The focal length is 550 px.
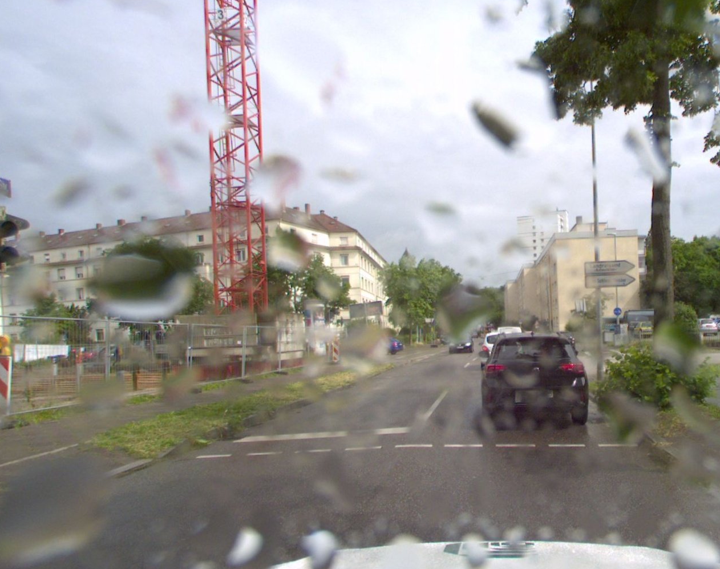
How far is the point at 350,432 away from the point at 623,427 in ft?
14.9

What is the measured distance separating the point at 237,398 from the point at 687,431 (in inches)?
416

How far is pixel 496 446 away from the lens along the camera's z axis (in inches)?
326

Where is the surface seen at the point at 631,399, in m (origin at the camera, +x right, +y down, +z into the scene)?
(4.61, 1.92, 8.55)

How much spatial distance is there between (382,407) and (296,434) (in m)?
2.98

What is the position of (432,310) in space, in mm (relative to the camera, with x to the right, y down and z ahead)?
(8878, 3076, 64715)

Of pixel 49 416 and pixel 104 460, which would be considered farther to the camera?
pixel 49 416

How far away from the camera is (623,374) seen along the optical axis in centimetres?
884

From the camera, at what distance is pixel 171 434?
9404 millimetres

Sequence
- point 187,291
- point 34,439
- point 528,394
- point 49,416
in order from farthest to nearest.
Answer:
point 187,291, point 49,416, point 34,439, point 528,394

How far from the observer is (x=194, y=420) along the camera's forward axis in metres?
10.4

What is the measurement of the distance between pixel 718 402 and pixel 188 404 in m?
11.3

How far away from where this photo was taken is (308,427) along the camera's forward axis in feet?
33.1

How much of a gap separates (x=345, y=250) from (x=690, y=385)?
238 feet

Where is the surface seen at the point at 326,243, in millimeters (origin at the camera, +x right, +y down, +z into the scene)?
(-3765, -5436, 80793)

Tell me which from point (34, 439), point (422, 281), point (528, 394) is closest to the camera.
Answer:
point (528, 394)

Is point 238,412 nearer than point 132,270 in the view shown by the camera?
Yes

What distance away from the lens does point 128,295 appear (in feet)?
160

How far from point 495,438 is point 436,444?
4.55 feet

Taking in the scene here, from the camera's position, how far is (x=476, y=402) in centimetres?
852

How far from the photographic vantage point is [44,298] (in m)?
72.9

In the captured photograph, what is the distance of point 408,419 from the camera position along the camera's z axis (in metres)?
10.1

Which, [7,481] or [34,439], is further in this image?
[34,439]
